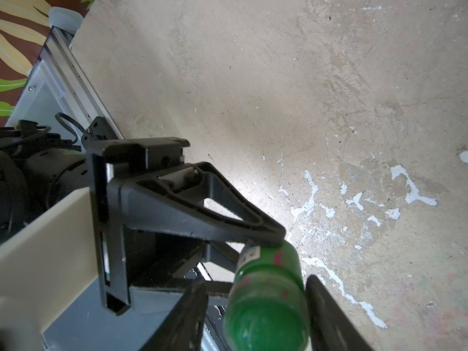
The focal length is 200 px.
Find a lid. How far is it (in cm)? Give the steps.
Pixel: (266, 319)
Opposite edges: (228, 305), (306, 305)
Size in the image = 306 - 228 = 78 px
Actual size ≈ 3.1 cm
Depth = focal length · actual size / size in the image = 200 · 3.1 / 78 = 7.9 cm
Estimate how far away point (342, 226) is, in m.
0.27
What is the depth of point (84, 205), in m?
0.10
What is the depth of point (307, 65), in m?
0.26
